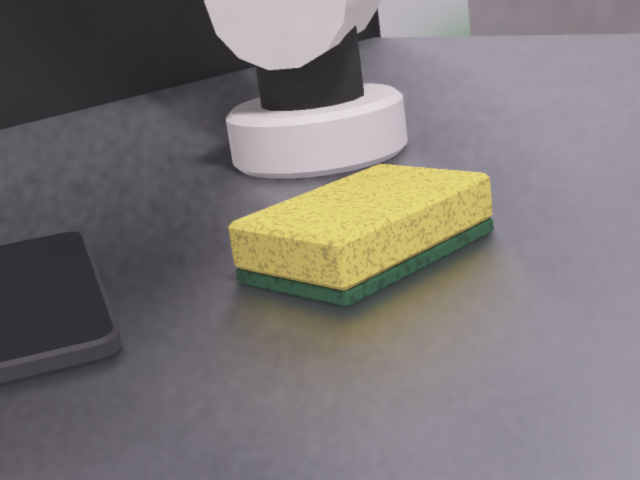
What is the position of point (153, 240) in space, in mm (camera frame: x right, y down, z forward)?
(-80, 0, 484)

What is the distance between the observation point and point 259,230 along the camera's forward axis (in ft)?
1.274

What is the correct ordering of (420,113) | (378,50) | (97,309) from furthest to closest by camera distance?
(378,50), (420,113), (97,309)

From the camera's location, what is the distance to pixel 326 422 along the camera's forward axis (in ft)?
0.934

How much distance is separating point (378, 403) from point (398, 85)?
563 mm

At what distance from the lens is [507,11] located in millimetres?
4922

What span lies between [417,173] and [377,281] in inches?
3.05

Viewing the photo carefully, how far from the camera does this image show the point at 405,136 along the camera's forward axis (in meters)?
0.594

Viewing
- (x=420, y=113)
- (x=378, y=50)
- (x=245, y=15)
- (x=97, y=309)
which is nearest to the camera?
(x=97, y=309)

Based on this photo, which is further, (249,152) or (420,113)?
(420,113)

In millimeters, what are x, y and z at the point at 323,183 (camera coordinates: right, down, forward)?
(2, -31, 547)

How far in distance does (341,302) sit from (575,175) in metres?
0.184

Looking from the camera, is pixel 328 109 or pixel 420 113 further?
pixel 420 113

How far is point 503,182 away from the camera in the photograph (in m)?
0.501

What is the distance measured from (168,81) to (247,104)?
392 mm

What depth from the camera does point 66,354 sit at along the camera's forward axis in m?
0.343

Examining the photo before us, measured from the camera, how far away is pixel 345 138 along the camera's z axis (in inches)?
21.88

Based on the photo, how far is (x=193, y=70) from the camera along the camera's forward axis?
3.297 ft

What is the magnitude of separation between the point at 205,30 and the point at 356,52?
0.460m

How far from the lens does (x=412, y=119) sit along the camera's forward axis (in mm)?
683

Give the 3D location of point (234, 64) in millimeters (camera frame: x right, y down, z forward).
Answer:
(-89, -182, 1039)

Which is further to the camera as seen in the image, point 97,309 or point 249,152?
point 249,152
